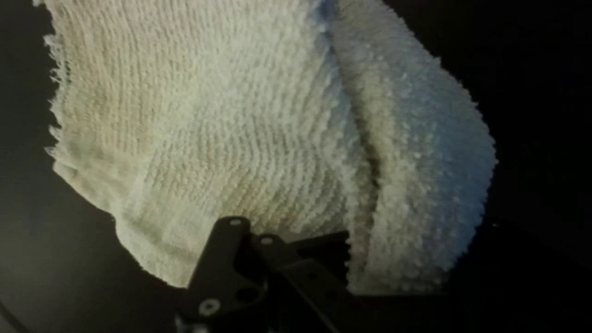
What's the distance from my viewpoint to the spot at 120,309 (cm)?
27.0 centimetres
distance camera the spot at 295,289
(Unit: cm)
8.9 centimetres
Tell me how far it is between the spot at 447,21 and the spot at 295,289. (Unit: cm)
11.9 centimetres
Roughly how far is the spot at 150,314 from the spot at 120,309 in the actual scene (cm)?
2.7 centimetres
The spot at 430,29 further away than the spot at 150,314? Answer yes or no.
No
